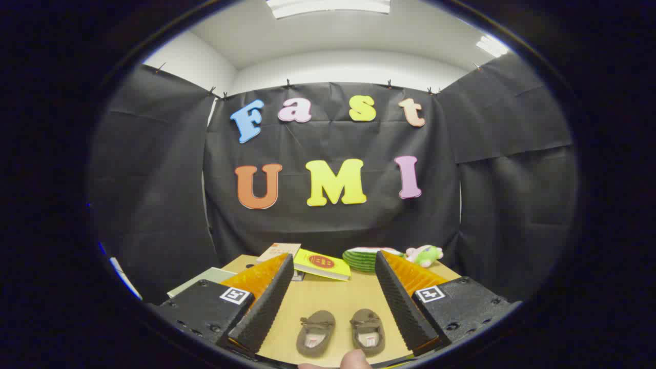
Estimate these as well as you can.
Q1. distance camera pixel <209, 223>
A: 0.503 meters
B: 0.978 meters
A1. B

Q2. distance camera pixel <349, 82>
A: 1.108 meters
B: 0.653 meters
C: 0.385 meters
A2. A

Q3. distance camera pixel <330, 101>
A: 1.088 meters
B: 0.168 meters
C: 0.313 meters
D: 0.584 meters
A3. A

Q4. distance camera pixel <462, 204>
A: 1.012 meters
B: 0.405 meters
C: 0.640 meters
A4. A

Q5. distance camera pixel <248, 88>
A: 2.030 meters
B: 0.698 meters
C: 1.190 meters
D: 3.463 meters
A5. C

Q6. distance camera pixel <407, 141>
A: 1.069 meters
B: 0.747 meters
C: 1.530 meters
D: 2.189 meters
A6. A

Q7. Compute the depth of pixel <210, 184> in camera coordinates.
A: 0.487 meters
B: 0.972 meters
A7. B

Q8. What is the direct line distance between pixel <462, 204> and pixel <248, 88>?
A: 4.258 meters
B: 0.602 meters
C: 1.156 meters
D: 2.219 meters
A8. D

